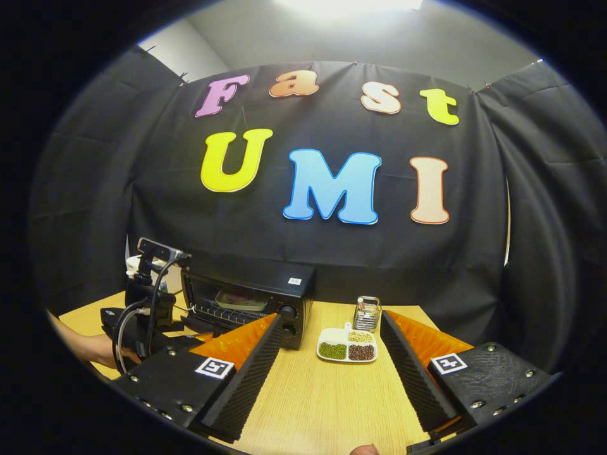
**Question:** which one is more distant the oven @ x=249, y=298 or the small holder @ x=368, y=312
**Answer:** The small holder

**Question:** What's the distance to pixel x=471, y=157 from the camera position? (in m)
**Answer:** 0.634 meters

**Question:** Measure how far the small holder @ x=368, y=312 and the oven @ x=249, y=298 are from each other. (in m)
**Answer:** 0.341 meters

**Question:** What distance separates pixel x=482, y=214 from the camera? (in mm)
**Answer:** 605 millimeters

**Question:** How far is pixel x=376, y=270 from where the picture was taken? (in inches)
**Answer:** 27.5 inches

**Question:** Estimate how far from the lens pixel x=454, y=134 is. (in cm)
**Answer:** 65.3 centimeters

